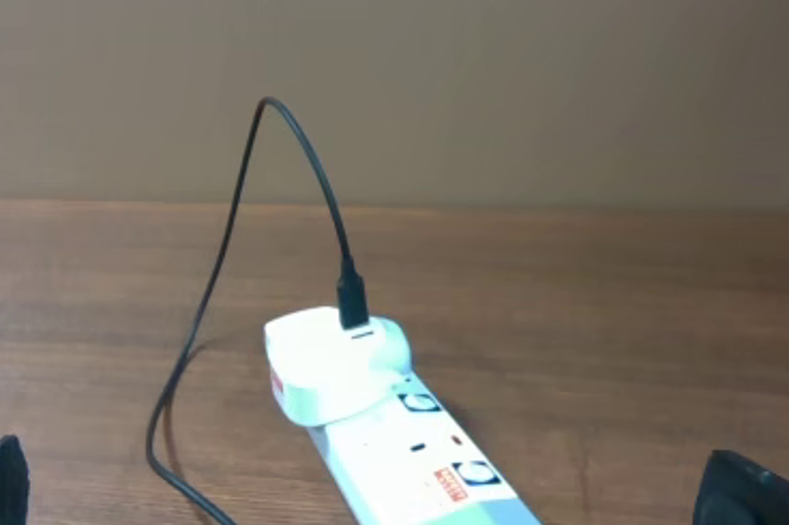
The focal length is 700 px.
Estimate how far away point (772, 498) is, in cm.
7.8
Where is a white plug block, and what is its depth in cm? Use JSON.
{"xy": [337, 367], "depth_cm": 33.6}
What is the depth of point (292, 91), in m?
0.62
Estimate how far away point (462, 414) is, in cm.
38.6
